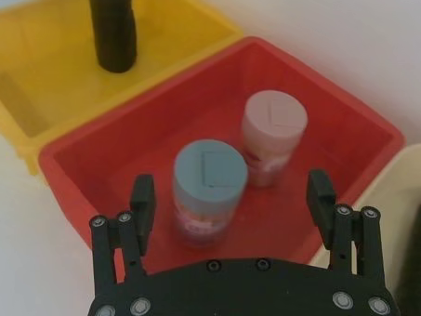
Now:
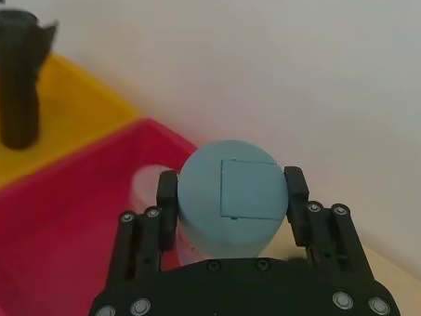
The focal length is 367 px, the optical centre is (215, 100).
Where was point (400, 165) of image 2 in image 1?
out of view
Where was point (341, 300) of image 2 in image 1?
on the gripper
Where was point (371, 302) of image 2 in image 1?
on the gripper
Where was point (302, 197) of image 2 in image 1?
on the gripper
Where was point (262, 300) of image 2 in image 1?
on the gripper
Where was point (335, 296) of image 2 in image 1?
on the gripper
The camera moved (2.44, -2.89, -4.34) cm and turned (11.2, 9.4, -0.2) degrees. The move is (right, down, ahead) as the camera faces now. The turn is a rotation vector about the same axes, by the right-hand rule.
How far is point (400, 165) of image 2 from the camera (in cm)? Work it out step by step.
In image 1: out of view, so can't triangulate
Depth by eye ≈ 33.8 cm
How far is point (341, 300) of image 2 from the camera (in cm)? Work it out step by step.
In image 1: it moves with the camera, so can't triangulate
Depth by eye ≈ 9.8 cm
